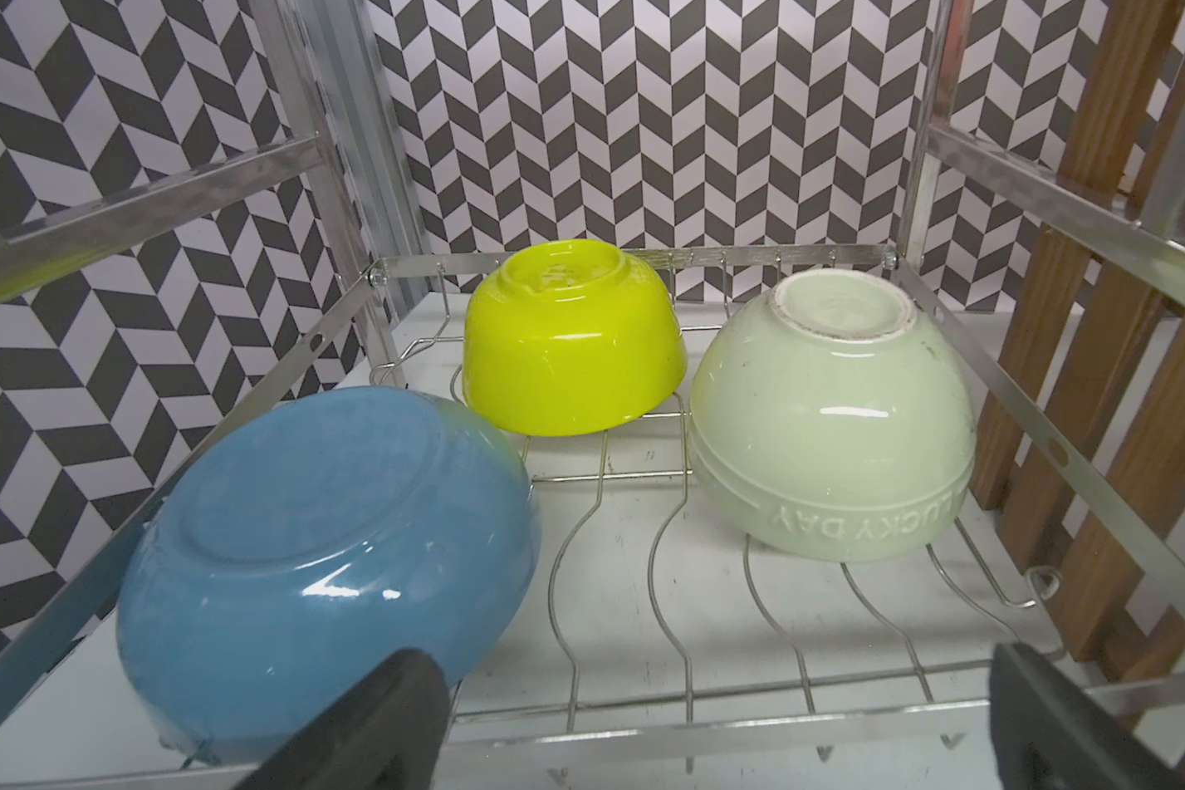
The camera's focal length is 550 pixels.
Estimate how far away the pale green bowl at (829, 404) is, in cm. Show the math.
Actual span ≈ 10.7 cm
Edges: (830, 560), (835, 269)
Span in pixels = √((835 - 830)² + (560 - 269)²) = 291 px
Depth = focal length × actual span / span in pixels = 550 × 10.7 / 291 = 20.2 cm
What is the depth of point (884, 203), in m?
0.44
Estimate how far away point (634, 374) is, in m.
0.26
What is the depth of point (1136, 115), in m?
0.19
